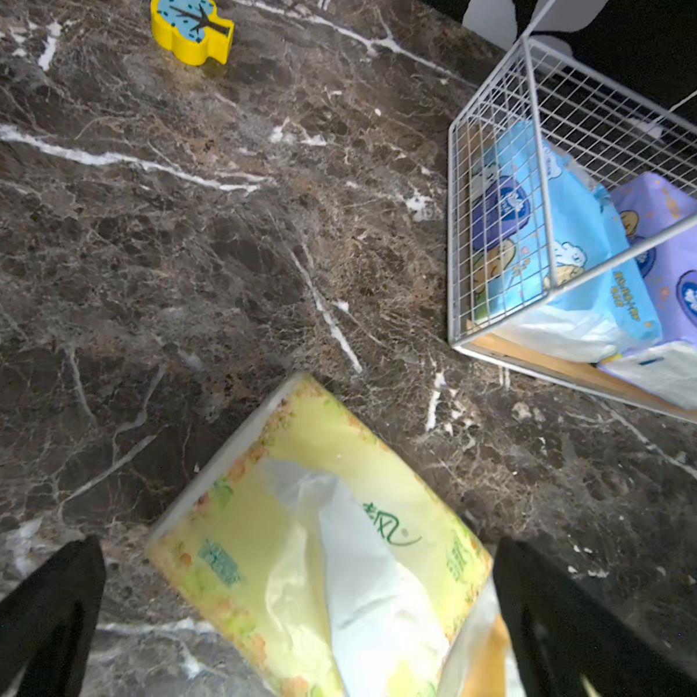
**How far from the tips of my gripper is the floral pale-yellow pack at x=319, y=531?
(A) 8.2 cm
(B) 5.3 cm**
(B) 5.3 cm

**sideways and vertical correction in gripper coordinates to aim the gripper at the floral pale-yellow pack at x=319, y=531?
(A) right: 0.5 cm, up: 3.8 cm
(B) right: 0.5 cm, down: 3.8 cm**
(B) right: 0.5 cm, down: 3.8 cm

